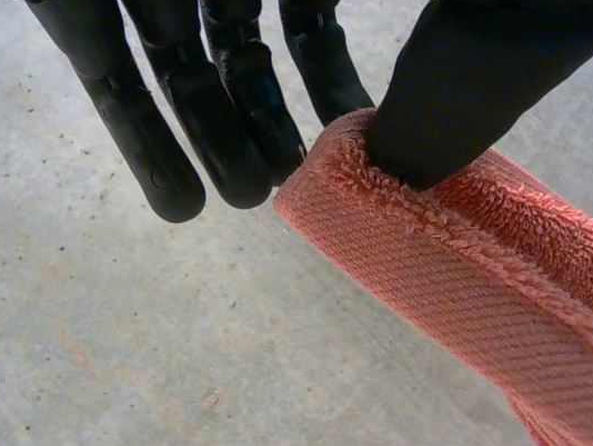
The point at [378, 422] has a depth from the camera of 0.658 m.
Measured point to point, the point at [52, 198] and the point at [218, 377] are 0.399 m apart.
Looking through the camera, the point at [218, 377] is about 0.655 m away.
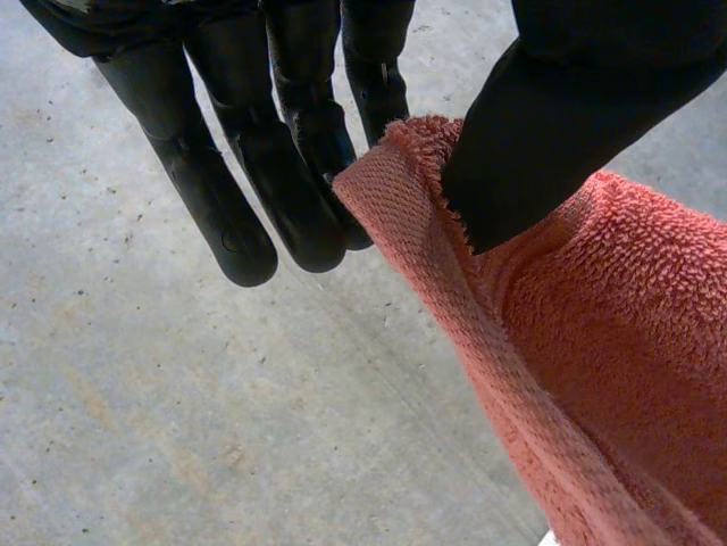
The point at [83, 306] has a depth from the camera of 0.658 m.
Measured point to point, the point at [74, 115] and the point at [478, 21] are 0.816 m apart.
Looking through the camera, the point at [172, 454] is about 0.625 m away.
